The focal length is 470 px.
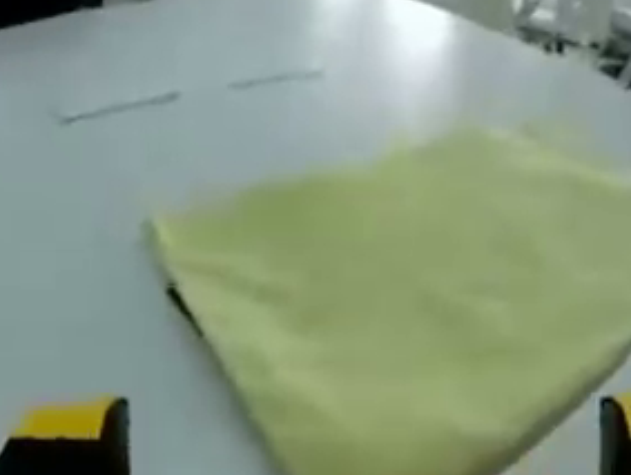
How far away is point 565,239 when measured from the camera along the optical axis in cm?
29.1

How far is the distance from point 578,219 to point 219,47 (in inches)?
19.82

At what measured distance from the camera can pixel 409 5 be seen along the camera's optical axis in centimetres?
90.5

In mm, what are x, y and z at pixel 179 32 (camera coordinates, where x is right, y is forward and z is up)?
(-219, 673, 316)

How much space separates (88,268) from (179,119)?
204 millimetres

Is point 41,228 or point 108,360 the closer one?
point 108,360

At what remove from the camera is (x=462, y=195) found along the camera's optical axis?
0.33 m

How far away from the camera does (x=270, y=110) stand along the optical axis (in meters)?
0.44

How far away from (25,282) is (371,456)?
21.4cm

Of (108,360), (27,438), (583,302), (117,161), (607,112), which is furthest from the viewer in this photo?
(607,112)

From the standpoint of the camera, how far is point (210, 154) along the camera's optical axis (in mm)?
366

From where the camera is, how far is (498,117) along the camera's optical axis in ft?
1.47

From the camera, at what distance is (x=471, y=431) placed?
7.26 inches

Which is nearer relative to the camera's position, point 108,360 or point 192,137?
point 108,360

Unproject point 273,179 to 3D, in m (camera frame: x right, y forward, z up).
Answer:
(-0.030, 0.336, 0.041)

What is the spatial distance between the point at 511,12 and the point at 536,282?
3511 mm

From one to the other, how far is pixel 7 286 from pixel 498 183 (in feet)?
1.13

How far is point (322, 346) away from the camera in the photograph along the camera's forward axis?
22.1 cm

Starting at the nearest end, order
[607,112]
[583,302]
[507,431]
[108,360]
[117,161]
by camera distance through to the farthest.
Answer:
1. [507,431]
2. [108,360]
3. [583,302]
4. [117,161]
5. [607,112]

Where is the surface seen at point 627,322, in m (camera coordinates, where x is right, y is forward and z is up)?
(0.179, 0.229, -0.052)

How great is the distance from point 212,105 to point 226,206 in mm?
180

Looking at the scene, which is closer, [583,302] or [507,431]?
[507,431]

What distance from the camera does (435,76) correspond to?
1.772 feet
